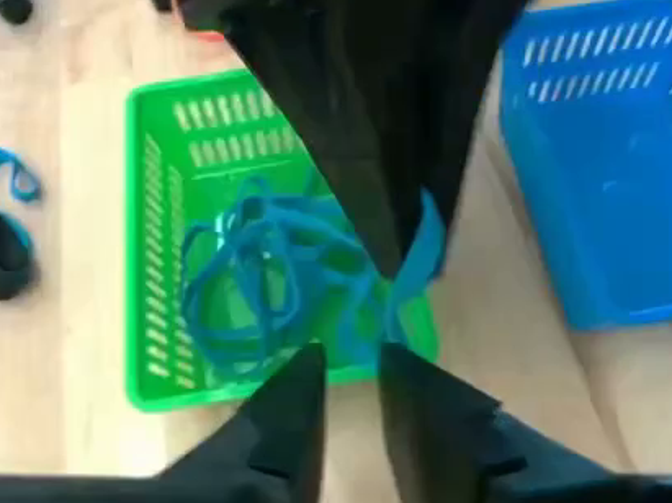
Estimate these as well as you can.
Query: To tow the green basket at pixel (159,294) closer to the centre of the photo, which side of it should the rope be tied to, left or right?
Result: right
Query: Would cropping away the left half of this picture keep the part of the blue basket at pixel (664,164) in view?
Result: yes
